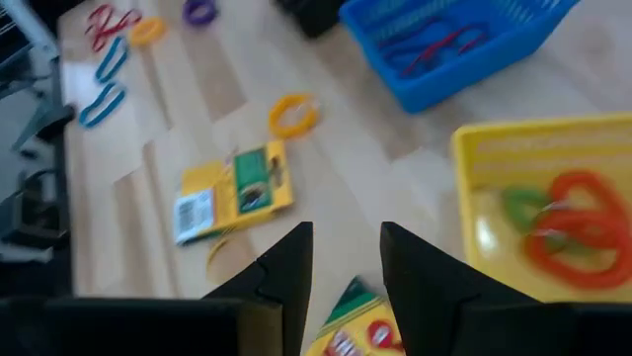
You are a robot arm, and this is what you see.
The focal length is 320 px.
> how much further forward from the gripper tips to the yellow bin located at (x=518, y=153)
(in inches)
4.4 inches from the fingertips.
> The gripper must shift which way to line up with the yellow bin, left or right?
It's right for the yellow bin.
